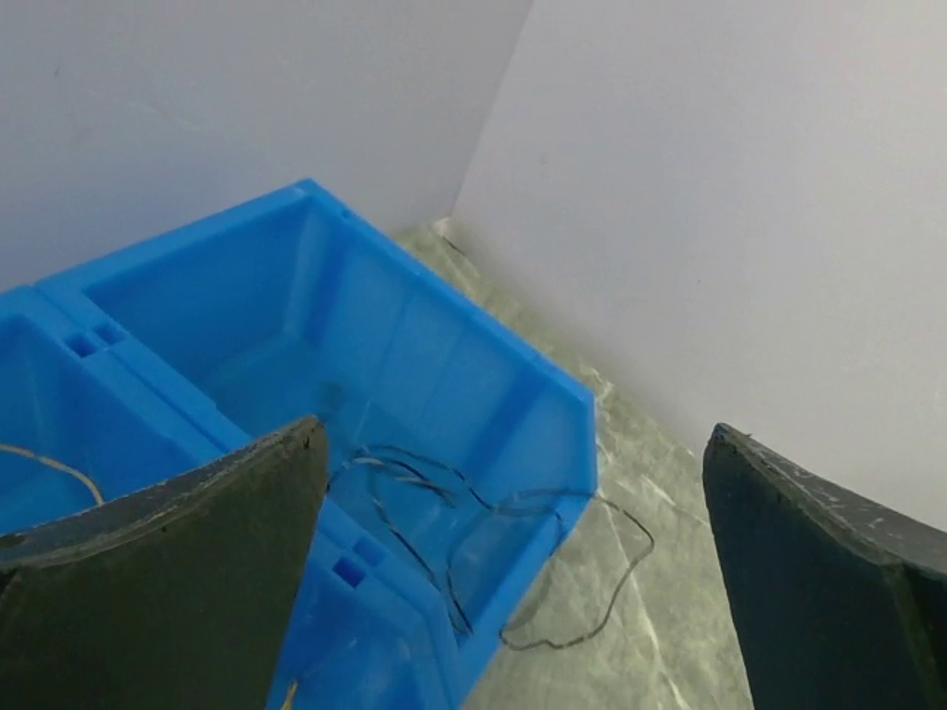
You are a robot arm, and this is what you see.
Determine the axial distance between the fingertips and the blue bin at 270,314.
Answer: 18.5 centimeters.
How much lateral travel brings the tool tip in line with the blue bin at 270,314?
Answer: Left: 16.2 centimeters.
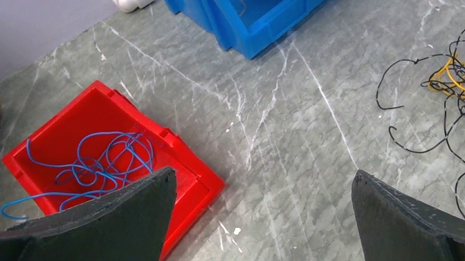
Determine the axial distance between the fingertips and the blue bin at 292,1.
Answer: 29.5 centimeters.
How much lateral travel brings the tool tip in line with the blue bin?
Answer: Right: 2.4 centimeters.
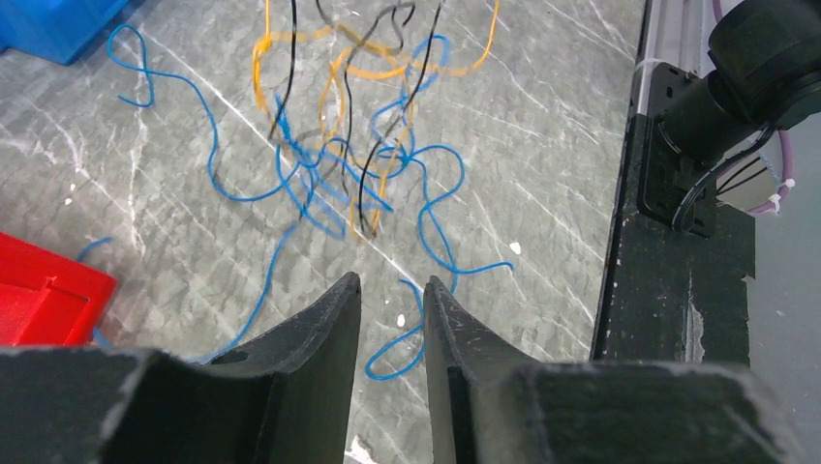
Determine the axial distance between the fingertips and the blue bin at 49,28.
Answer: 18.5 centimeters.
How much lateral travel brings the tool tip in line with the blue bin?
Answer: Left: 22.5 centimeters.
